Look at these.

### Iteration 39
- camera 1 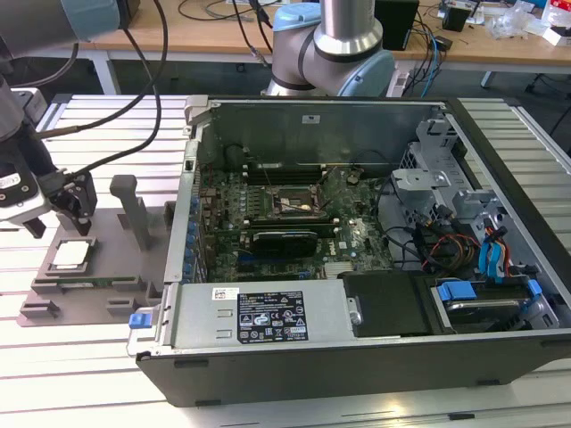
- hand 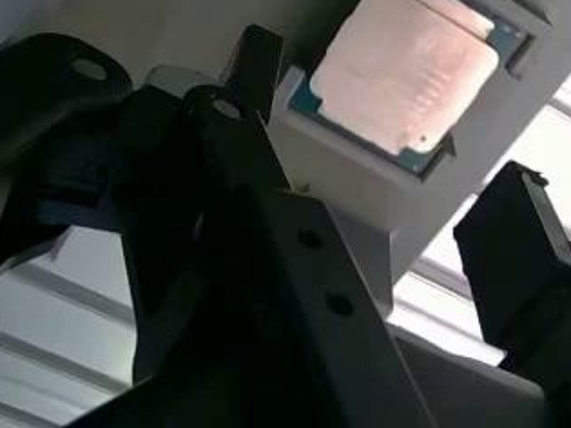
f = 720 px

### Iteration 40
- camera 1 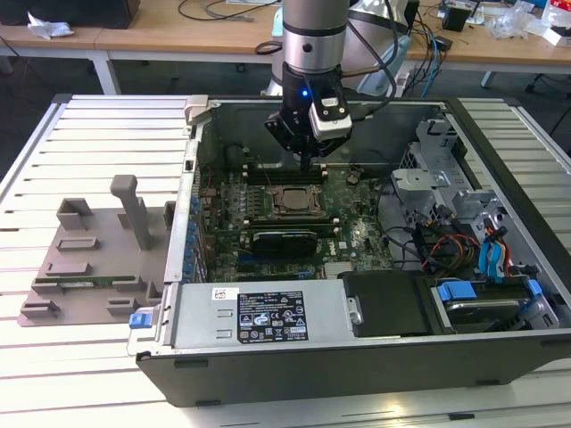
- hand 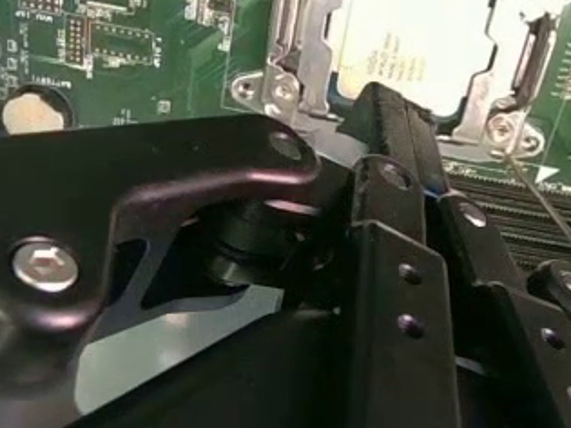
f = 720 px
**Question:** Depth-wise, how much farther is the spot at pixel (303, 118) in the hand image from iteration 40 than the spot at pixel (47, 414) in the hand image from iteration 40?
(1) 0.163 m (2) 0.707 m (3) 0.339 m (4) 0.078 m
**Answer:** (1)

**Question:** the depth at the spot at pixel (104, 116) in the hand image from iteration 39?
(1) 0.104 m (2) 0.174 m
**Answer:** (1)


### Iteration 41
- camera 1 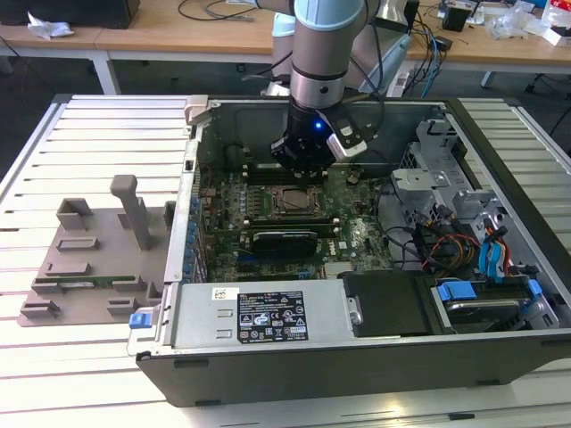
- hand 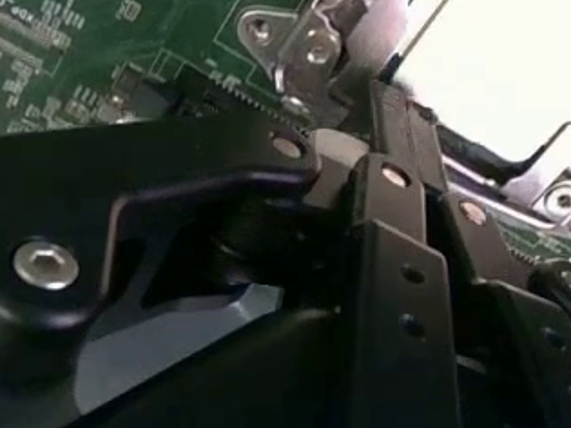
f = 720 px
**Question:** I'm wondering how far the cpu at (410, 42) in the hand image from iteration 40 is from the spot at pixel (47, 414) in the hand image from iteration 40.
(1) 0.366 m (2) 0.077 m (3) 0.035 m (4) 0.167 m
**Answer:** (4)

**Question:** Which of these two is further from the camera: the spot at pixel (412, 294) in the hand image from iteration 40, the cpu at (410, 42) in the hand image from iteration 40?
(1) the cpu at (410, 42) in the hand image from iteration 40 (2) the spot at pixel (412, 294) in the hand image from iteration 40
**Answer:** (1)

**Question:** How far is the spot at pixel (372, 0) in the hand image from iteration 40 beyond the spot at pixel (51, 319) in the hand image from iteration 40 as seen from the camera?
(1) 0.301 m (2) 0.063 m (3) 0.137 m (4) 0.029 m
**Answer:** (3)

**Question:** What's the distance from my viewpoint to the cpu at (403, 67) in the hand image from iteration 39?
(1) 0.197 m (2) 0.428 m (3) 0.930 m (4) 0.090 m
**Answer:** (1)

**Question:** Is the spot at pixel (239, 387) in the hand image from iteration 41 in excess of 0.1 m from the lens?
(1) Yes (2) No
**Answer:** (2)

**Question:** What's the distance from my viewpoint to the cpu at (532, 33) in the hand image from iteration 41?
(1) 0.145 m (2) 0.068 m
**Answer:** (1)

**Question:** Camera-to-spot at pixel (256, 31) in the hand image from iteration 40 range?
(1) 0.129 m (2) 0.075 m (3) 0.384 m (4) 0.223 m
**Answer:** (4)

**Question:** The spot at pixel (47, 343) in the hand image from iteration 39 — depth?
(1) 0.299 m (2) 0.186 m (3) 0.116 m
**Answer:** (1)

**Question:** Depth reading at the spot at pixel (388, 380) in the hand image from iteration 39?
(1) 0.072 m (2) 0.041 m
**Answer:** (1)

